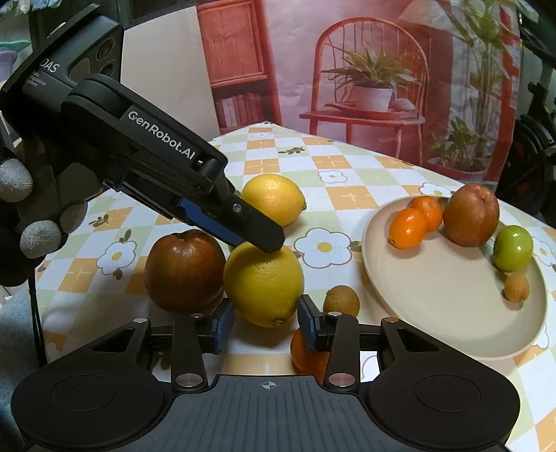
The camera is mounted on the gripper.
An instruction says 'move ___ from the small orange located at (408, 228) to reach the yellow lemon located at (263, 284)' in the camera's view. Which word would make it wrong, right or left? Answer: right
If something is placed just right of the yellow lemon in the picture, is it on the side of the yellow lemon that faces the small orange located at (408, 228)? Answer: yes
